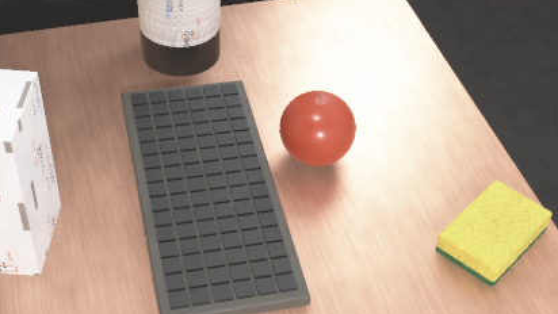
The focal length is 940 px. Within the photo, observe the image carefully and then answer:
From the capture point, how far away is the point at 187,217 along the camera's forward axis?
86.9cm

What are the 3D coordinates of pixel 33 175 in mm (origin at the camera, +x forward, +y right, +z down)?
(791, -204, 15)

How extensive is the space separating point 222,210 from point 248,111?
0.478 feet

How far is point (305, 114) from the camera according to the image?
0.906m

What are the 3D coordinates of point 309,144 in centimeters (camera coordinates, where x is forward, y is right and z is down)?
(90.5, 2.9, -1.2)

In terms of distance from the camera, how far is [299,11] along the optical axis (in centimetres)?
114.1

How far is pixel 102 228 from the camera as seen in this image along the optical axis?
2.880 feet

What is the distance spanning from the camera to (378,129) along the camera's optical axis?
99.4 cm

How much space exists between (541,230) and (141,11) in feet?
1.542

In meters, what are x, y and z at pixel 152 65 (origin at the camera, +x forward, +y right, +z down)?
(1.046, -0.139, -0.100)

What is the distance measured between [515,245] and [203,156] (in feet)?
1.019

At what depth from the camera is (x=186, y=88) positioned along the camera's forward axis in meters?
1.001

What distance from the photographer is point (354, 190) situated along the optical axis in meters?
0.928

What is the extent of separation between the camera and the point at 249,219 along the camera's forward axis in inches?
34.25

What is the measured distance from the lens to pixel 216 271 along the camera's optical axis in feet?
2.705
